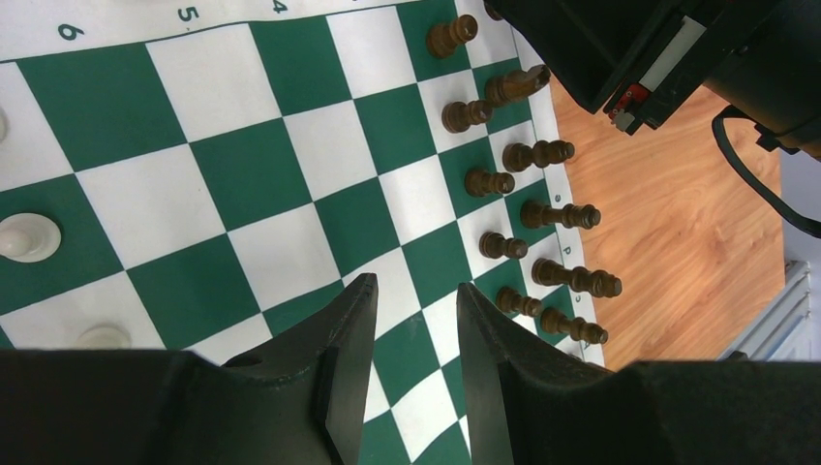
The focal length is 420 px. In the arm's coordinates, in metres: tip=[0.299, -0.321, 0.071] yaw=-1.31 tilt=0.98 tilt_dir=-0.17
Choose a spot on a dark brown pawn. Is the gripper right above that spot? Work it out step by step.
Dark brown pawn: pixel (448, 36)
Spot straight below the gripper: (351, 272)
Offset right in the picture ≈ 0.040 m
Offset up in the picture ≈ 0.116 m
Picture right, in the arm's axes = (cos(yaw), sin(yaw)) = (cos(-1.31), sin(-1.31)) = (0.258, -0.966)
Picture up, in the arm's axes = (-sin(yaw), cos(yaw)) = (0.966, 0.258)
Move = offset right × picture right + offset up × picture up = 0.040 × (0.258, -0.966) + 0.116 × (0.966, 0.258) = (0.122, -0.009) m
Target = tip + move = (0.299, -0.321) + (0.122, -0.009) = (0.421, -0.330) m
Length of the move = √(0.122² + (-0.009)²) = 0.122 m
Lined up (within 0.02 m)? 0.122 ≥ 0.02, so no
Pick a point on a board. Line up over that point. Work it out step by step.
Board: pixel (237, 159)
Spot straight below the gripper: (351, 272)
Offset right in the picture ≈ -0.052 m
Offset up in the picture ≈ 0.048 m
Picture right, in the arm's axes = (cos(yaw), sin(yaw)) = (cos(-1.31), sin(-1.31)) = (0.258, -0.966)
Picture up, in the arm's axes = (-sin(yaw), cos(yaw)) = (0.966, 0.258)
Move = offset right × picture right + offset up × picture up = -0.052 × (0.258, -0.966) + 0.048 × (0.966, 0.258) = (0.033, 0.063) m
Target = tip + move = (0.299, -0.321) + (0.033, 0.063) = (0.332, -0.258) m
Length of the move = √(0.033² + 0.063²) = 0.071 m
Lined up before the move (within 0.02 m)? 0.071 ≥ 0.02, so no
